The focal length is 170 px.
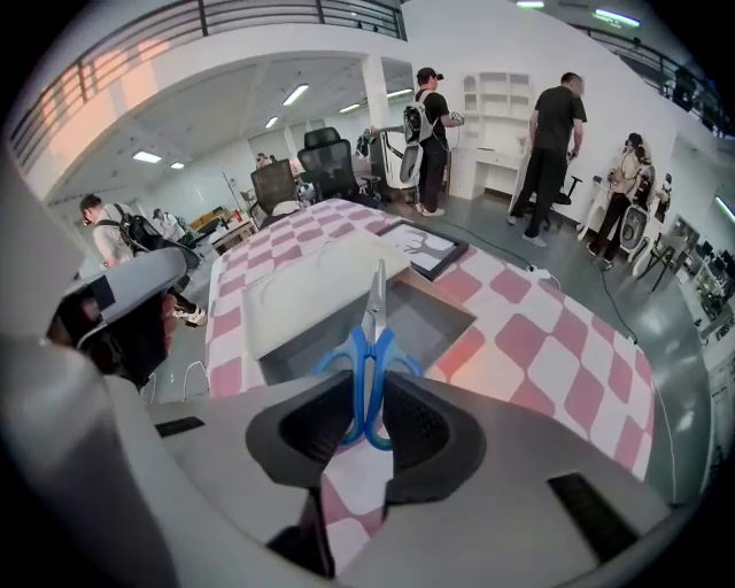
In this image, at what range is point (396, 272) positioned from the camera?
0.795ft

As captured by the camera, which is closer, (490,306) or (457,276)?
(490,306)

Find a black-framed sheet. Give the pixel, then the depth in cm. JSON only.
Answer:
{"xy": [422, 247], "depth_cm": 37.8}

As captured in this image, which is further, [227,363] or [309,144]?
[309,144]

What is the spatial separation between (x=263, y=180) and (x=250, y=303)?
2002 millimetres

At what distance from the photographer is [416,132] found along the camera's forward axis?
1.436 metres

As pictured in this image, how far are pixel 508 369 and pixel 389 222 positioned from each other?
0.450m

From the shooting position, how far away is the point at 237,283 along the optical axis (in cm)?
41.1

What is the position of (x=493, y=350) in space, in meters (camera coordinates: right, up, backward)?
(0.170, -0.088, -0.205)

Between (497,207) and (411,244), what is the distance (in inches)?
98.70

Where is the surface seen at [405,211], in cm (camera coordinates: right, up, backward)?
(46.0, 98.3, -212.5)

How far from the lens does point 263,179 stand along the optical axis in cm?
152.5

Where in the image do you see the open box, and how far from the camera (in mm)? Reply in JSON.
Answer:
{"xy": [443, 327], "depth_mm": 238}

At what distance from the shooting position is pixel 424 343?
0.749 feet

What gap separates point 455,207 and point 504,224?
68.0cm

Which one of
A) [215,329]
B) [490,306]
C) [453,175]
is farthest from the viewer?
[453,175]

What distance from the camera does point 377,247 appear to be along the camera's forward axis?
27.7 cm

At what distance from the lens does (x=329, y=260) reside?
276mm

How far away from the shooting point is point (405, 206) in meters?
2.247

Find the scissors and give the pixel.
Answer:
(364,385)
